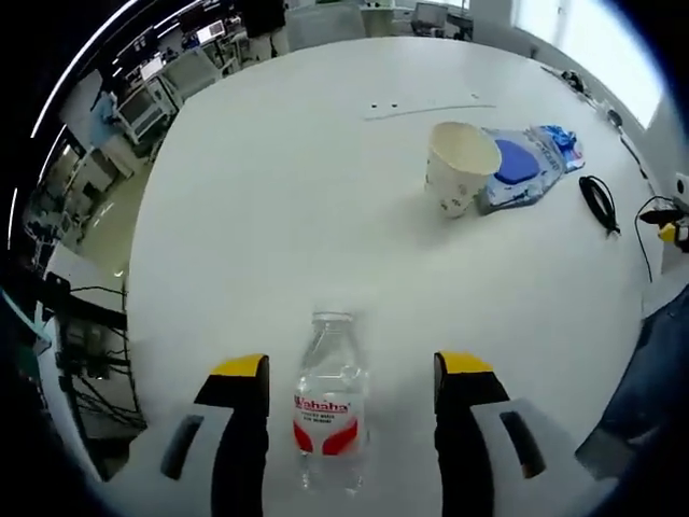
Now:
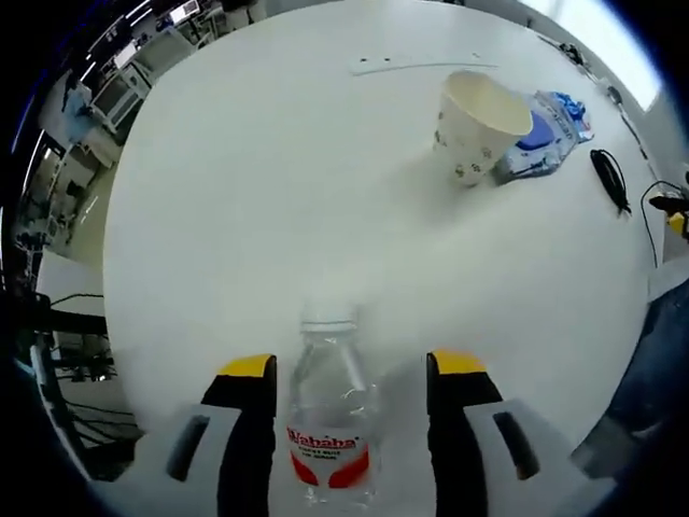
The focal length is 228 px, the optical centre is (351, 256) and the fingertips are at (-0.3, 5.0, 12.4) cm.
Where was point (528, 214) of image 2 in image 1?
[508, 240]
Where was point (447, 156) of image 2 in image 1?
[433, 193]
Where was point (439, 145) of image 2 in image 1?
[428, 185]
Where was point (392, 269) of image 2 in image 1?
[386, 286]
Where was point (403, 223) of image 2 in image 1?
[397, 248]
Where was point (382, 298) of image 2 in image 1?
[376, 312]
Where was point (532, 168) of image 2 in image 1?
[514, 200]
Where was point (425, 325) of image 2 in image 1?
[416, 338]
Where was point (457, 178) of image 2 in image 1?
[443, 210]
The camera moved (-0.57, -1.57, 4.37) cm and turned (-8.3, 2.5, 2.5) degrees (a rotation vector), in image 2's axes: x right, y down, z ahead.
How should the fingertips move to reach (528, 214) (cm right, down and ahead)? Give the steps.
Match in image 1: (508, 240)
Lens distortion: too large to triangulate
Estimated depth ≈ 16.3 cm
Right of the camera ≈ 16.5 cm
Down from the camera ≈ -3.9 cm
From the fingertips = (right, down, depth) - fingertips = (16.5, -3.9, 16.3) - (-0.3, 5.0, 12.4) = (16.8, -8.9, 3.9) cm
Between the fingers? no
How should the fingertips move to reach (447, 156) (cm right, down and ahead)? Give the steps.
Match in image 1: (433, 193)
Lens distortion: too large to triangulate
Estimated depth ≈ 14.6 cm
Right of the camera ≈ 7.0 cm
Down from the camera ≈ -7.4 cm
From the fingertips = (right, down, depth) - fingertips = (7.0, -7.4, 14.6) - (-0.3, 5.0, 12.4) = (7.3, -12.4, 2.2) cm
Between the fingers? no
